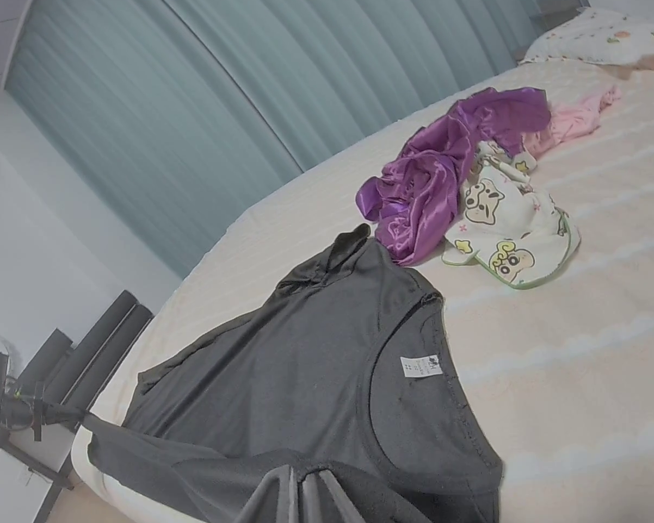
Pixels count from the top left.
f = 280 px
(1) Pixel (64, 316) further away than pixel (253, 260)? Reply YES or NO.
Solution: YES.
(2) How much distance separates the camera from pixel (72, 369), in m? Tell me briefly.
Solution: Pixel (72, 369) appears at a camera distance of 1.39 metres.
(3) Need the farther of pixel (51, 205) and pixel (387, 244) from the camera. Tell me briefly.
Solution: Out of pixel (51, 205) and pixel (387, 244), the one further from the camera is pixel (51, 205).
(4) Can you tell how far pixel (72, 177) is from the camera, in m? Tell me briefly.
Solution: Seen from the camera, pixel (72, 177) lies at a depth of 1.85 metres.
